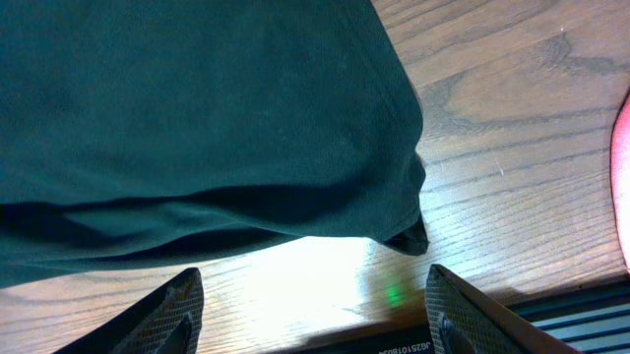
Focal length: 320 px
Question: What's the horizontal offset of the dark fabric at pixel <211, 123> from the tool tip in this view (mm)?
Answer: 63 mm left

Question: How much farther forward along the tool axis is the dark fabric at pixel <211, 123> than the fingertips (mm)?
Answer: 120 mm

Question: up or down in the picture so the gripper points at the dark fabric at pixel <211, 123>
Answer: up

